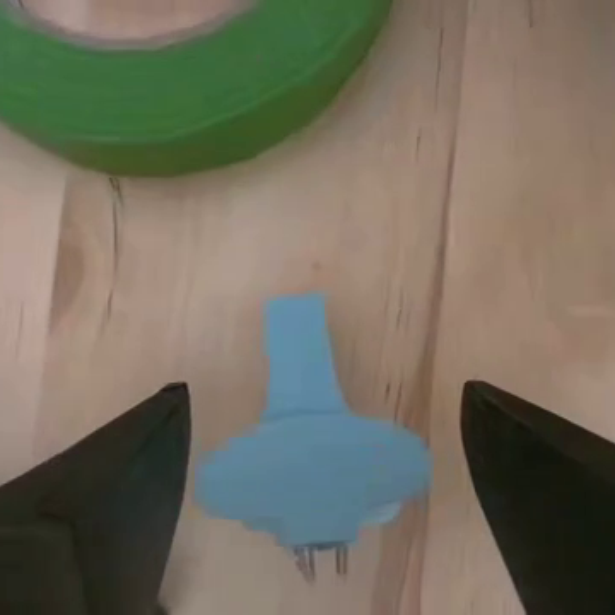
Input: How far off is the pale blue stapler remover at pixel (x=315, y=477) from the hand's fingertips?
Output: approx. 0.028m
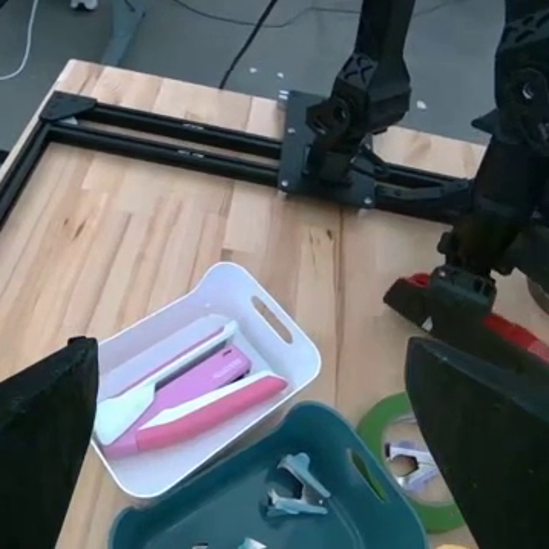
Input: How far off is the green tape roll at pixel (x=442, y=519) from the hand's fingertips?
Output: approx. 0.408m
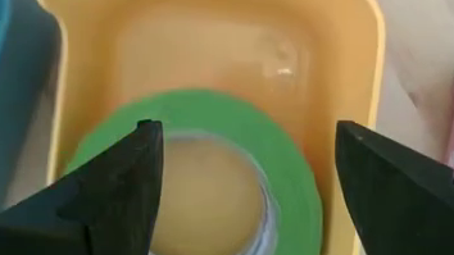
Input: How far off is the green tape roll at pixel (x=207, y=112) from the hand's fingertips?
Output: approx. 0.071m
